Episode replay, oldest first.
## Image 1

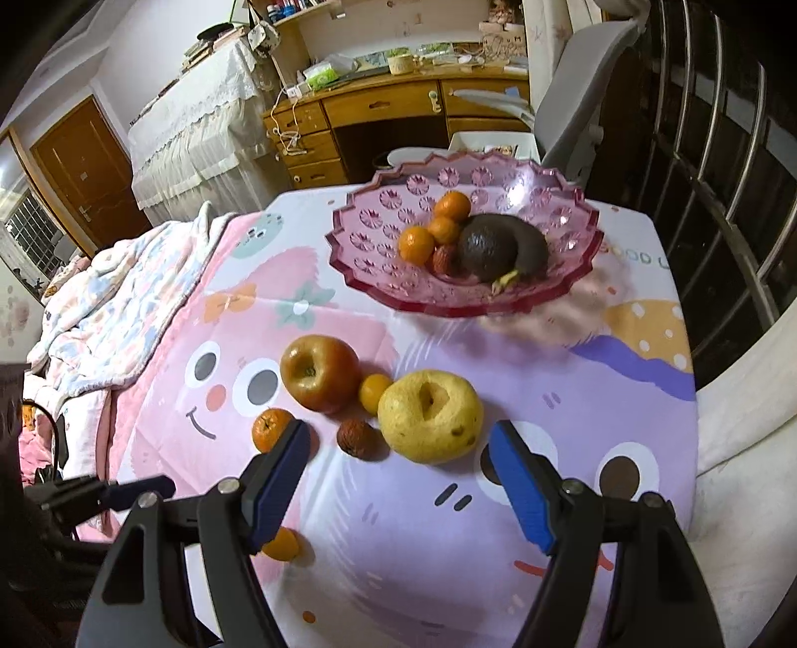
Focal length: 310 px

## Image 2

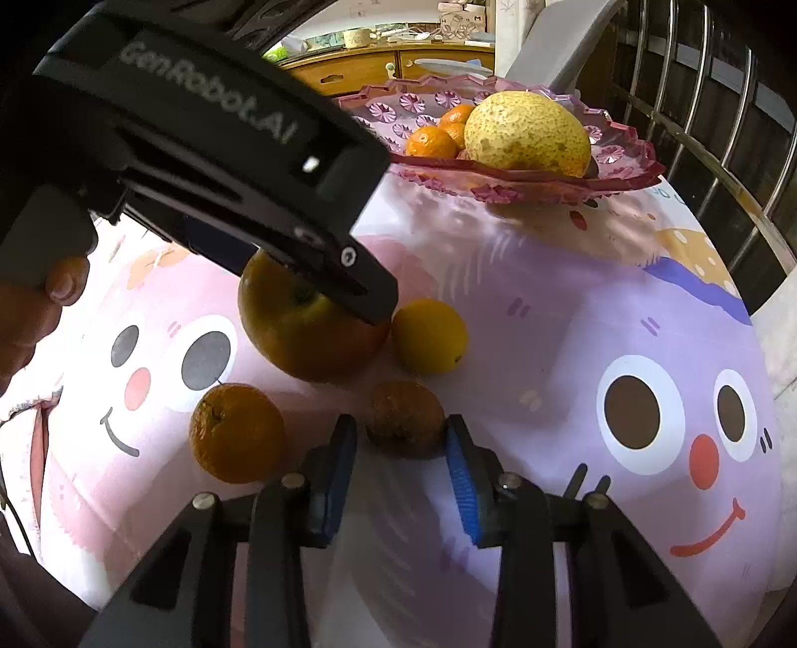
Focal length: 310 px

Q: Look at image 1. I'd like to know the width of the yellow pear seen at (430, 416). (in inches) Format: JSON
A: {"answer_in": 2.7}
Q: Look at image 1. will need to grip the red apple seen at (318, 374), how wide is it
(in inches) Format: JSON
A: {"answer_in": 2.7}
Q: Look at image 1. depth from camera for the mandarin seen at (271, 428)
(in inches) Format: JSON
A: {"answer_in": 8.9}
